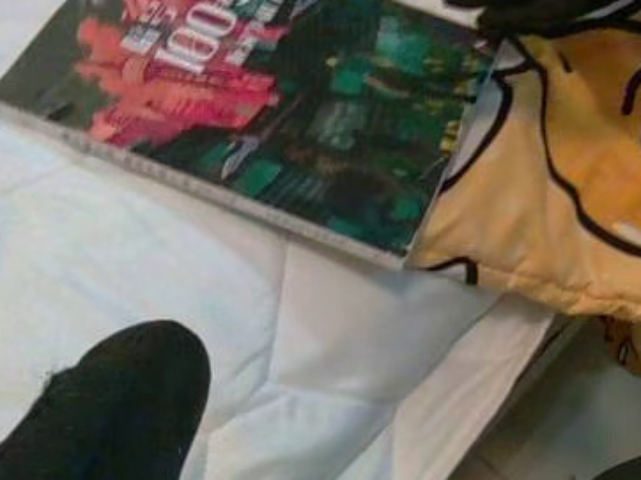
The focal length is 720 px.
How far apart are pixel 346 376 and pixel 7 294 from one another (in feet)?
0.473

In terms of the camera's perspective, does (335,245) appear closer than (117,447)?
No

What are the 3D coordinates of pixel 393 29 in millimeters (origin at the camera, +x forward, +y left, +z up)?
(365, -36, 102)

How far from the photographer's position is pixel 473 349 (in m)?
0.383

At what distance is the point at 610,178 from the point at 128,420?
342 mm

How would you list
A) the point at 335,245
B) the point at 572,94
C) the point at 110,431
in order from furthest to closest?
the point at 572,94 → the point at 335,245 → the point at 110,431

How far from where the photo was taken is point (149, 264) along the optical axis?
308 mm

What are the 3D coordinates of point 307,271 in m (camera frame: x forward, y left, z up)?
(0.320, 0.005, -0.015)

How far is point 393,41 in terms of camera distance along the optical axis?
36.1 cm

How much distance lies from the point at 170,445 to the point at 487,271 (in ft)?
0.922

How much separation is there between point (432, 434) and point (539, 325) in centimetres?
8.3

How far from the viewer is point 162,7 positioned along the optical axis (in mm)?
364

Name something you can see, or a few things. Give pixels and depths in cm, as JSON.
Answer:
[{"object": "book", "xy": [239, 85], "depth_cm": 34.4}]

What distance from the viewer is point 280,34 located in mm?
360

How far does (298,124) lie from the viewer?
33.5cm

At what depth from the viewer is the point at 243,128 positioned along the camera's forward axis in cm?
33.2

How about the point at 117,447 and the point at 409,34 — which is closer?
the point at 117,447

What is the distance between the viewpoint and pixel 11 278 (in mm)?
300
